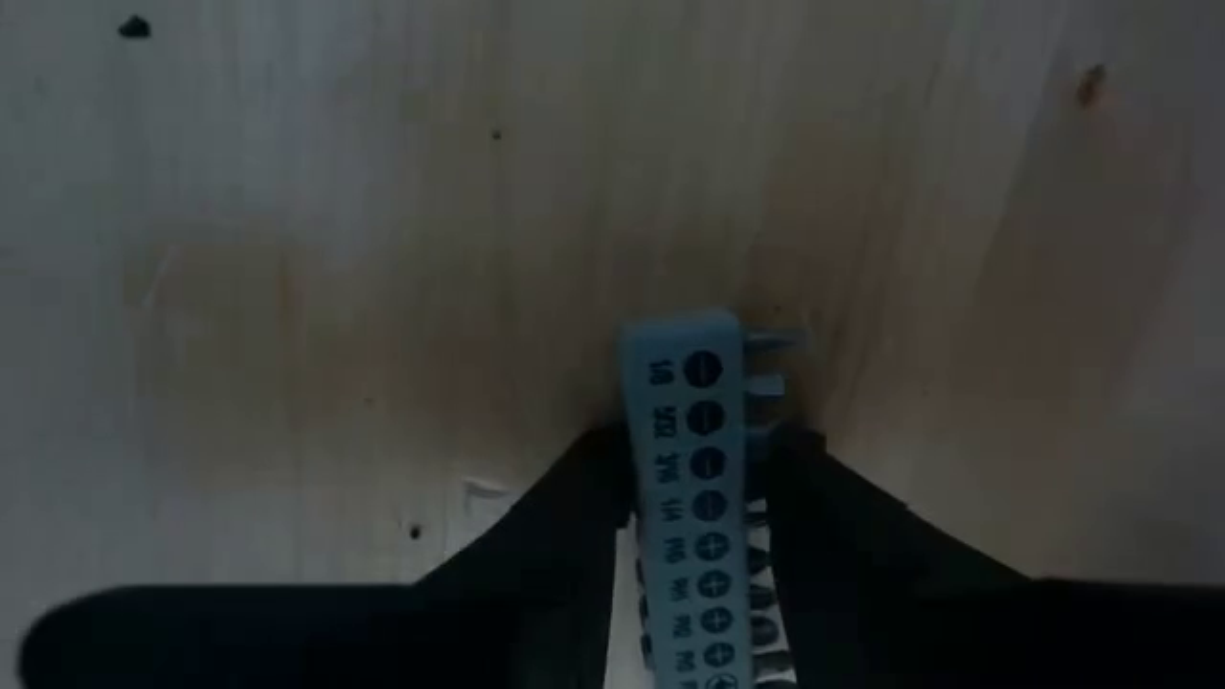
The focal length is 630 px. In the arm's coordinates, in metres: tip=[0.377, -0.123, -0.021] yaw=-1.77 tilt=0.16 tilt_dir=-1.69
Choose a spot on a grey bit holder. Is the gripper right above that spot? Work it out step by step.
Grey bit holder: pixel (703, 488)
Going straight down, the gripper lands at: (680, 454)
Offset right in the picture ≈ 0.001 m
Offset up in the picture ≈ 0.001 m
Picture right, in the arm's axes = (cos(yaw), sin(yaw)) = (cos(-1.77), sin(-1.77)) = (-0.198, -0.980)
Picture up, in the arm's axes = (-sin(yaw), cos(yaw)) = (0.980, -0.198)
Move = offset right × picture right + offset up × picture up = 0.001 × (-0.198, -0.980) + 0.001 × (0.980, -0.198) = (0.001, -0.001) m
New position = tip + move = (0.377, -0.123) + (0.001, -0.001) = (0.378, -0.124) m
Length of the move = √(0.001² + (-0.001)²) = 0.001 m
Lined up (within 0.02 m)? 0.001 < 0.02, so yes
